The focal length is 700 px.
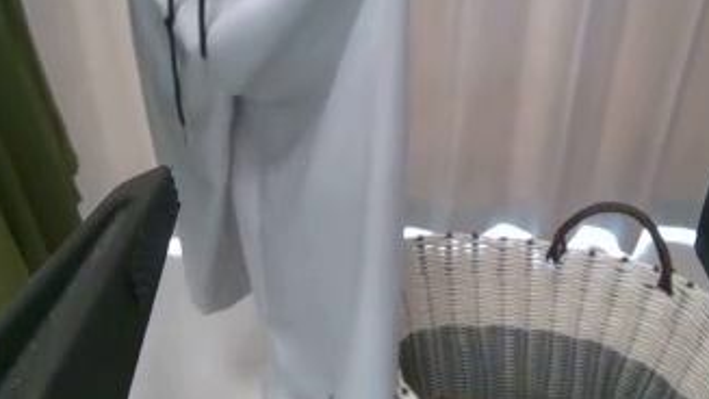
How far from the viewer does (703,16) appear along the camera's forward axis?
1.34 meters

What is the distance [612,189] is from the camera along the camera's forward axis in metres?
1.56

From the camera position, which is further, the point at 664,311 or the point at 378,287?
the point at 664,311

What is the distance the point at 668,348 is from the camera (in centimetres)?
82.2

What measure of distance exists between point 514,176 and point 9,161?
1.11 meters

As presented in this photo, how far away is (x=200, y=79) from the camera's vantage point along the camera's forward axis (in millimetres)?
579

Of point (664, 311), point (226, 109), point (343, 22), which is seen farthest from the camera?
point (664, 311)

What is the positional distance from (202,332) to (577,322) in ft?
2.44

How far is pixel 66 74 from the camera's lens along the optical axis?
4.472ft

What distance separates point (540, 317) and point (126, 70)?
2.973 ft

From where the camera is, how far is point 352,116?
1.599 ft

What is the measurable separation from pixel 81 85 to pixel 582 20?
0.97 meters

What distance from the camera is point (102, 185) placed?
4.979ft

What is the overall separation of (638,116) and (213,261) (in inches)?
42.63

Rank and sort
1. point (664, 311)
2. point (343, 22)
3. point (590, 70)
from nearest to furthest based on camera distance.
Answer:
point (343, 22), point (664, 311), point (590, 70)

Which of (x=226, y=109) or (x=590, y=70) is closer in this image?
(x=226, y=109)

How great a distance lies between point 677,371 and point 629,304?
0.10 meters

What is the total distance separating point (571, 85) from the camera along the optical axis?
1.40 meters

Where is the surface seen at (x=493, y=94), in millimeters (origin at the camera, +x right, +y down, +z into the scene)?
(282, -213, 1398)

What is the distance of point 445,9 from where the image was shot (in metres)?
1.29

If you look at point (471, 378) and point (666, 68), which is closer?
point (471, 378)

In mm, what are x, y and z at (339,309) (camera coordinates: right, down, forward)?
(-12, 94, 603)

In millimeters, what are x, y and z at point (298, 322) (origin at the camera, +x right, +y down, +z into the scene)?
(-53, 120, 687)
